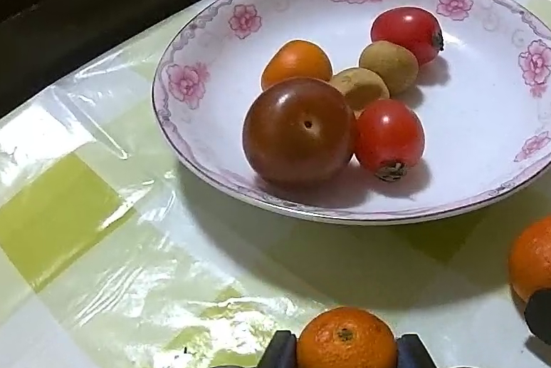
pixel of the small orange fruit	[297, 63]
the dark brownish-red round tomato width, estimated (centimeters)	3.9
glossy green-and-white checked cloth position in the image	[56, 227]
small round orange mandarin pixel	[347, 354]
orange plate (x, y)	Not in the image.
